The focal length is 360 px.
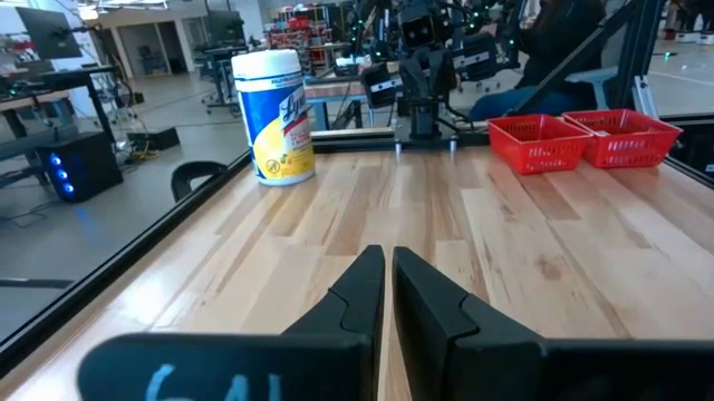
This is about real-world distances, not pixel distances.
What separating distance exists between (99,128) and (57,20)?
0.98 metres

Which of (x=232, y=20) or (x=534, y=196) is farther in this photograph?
(x=232, y=20)

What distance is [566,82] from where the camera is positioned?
0.72m

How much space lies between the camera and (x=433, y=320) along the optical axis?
0.222 ft

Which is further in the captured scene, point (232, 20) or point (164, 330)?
point (232, 20)

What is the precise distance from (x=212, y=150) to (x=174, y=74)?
2.24 meters

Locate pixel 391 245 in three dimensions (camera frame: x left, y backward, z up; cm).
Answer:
(-3.6, -42.1, -4.8)

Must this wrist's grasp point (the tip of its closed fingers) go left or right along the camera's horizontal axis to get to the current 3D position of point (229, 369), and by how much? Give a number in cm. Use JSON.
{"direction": "left", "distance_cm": 2.3}

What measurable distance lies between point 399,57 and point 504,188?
244mm

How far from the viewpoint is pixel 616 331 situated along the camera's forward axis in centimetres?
27.5

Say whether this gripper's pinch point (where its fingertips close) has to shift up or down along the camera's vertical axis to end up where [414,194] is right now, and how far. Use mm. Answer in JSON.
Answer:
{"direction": "up", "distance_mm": 34}

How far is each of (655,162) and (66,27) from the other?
443.8cm

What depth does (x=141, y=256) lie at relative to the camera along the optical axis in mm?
453

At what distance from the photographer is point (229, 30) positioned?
180.29 inches

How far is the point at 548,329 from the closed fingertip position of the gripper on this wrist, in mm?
238

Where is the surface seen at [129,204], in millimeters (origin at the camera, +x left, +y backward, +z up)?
(1838, -2869, 0)

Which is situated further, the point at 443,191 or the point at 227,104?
the point at 227,104

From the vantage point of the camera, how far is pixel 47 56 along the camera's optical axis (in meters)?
3.07

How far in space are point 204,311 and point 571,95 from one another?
0.77 meters

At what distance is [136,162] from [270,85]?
4009 millimetres

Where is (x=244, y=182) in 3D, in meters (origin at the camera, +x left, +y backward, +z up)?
(0.208, -0.655, 0.040)

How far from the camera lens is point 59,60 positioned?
129.25 inches

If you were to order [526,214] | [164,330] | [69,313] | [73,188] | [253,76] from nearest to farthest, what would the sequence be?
[164,330] < [69,313] < [526,214] < [253,76] < [73,188]

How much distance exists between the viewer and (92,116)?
3771mm

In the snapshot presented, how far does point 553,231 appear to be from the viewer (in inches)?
16.21

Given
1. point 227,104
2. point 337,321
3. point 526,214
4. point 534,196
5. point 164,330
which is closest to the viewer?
point 337,321

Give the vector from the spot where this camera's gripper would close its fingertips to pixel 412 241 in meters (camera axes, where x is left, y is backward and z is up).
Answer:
(-0.051, -0.315, -0.024)
